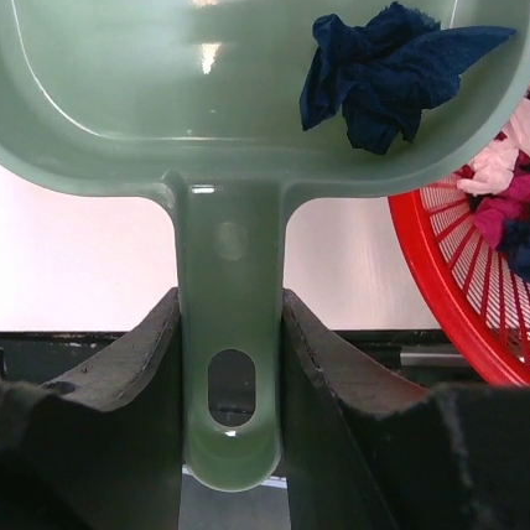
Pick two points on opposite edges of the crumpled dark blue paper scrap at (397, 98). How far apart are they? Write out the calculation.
Real size ≈ 3.9 cm
Opposite edges: (384, 153), (418, 10)
Apparent size = √((418 - 384)² + (153 - 10)²) = 147 px
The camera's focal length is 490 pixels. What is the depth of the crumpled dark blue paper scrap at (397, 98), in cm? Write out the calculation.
Depth = focal length · real size / apparent size = 490 · 3.9 / 147 = 13.0 cm
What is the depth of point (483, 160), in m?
0.304
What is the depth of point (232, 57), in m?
0.136
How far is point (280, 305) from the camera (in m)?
0.119
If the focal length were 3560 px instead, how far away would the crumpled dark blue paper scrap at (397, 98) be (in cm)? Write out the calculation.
Depth = focal length · real size / apparent size = 3560 · 3.9 / 147 = 94.4 cm
